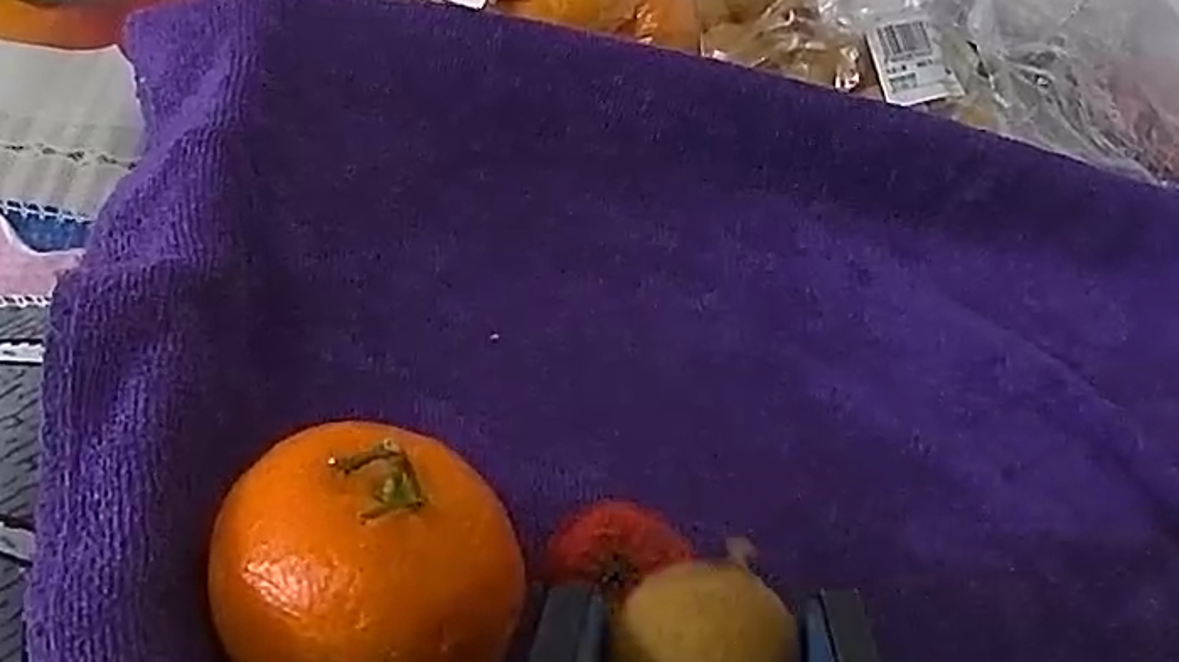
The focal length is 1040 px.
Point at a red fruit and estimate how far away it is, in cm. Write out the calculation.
Pixel: (612, 543)
Edge pixels: (550, 584), (664, 518)
Span in the image = √((664 − 550)² + (584 − 518)²) = 132 px
True span ≈ 2.0 cm
Distance from the camera = focal length × true span / span in the image = 1040 × 2.0 / 132 = 15.8 cm
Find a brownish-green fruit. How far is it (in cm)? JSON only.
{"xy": [704, 634], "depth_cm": 10.8}
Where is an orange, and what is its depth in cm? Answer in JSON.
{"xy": [359, 566], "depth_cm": 11.6}
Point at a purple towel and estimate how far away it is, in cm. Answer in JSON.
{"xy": [986, 383], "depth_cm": 24.9}
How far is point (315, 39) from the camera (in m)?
0.200
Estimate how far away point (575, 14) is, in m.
0.275
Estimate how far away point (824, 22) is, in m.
0.294
